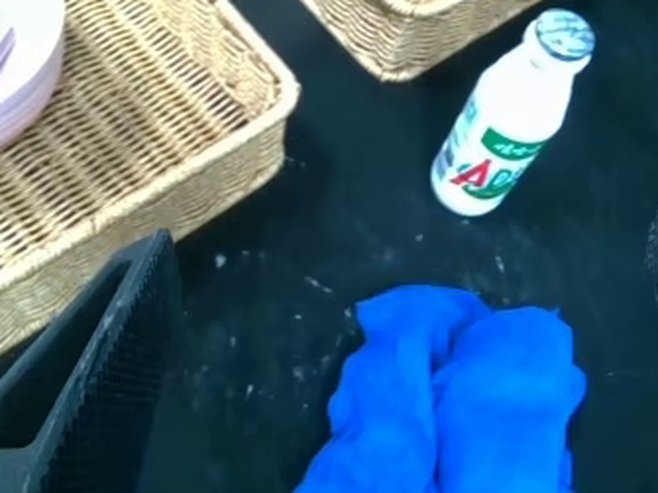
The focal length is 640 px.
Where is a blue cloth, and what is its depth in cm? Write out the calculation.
Position in the image: (437, 492)
Opposite edges: (329, 411), (570, 467)
Apparent size = √((570 − 329)² + (467 − 411)²) = 247 px
True size ≈ 12.6 cm
Distance = focal length × true size ÷ apparent size = 640 × 12.6 ÷ 247 = 32.6 cm
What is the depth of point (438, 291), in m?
0.375
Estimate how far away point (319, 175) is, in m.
0.414
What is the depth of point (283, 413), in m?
0.345
